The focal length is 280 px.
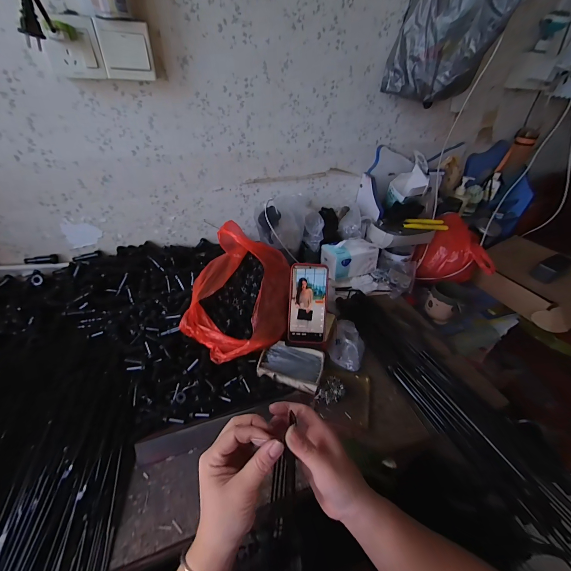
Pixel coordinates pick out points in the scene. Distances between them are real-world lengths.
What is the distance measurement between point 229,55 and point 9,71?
1.326 feet

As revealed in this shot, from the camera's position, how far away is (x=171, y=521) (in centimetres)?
39.8

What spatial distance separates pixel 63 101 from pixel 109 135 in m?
0.09

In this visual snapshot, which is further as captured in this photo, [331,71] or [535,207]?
[535,207]

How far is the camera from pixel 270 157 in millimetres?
768

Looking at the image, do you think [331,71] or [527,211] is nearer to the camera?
[331,71]

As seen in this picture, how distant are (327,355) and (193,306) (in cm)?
30.6

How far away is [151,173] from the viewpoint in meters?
0.69

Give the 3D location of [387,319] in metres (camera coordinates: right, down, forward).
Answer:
(0.261, 0.087, 0.715)

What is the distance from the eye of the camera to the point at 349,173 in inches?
34.63

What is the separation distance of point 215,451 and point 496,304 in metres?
1.04

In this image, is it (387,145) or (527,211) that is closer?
(387,145)

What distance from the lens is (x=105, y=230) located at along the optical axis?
0.73 meters

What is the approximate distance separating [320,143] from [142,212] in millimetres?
525

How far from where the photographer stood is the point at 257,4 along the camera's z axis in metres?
0.57

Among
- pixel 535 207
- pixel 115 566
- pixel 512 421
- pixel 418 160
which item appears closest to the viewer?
pixel 115 566

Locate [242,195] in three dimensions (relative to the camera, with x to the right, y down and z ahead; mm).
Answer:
(-125, -260, 803)

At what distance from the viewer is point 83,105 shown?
1.848ft

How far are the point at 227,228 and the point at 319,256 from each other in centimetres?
33.3

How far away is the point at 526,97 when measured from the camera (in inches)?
37.55

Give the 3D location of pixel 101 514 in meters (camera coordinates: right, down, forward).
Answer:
(-0.261, 0.324, 0.394)

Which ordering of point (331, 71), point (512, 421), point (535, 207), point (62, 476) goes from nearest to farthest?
point (62, 476) < point (331, 71) < point (535, 207) < point (512, 421)

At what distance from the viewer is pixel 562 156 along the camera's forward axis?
0.93m
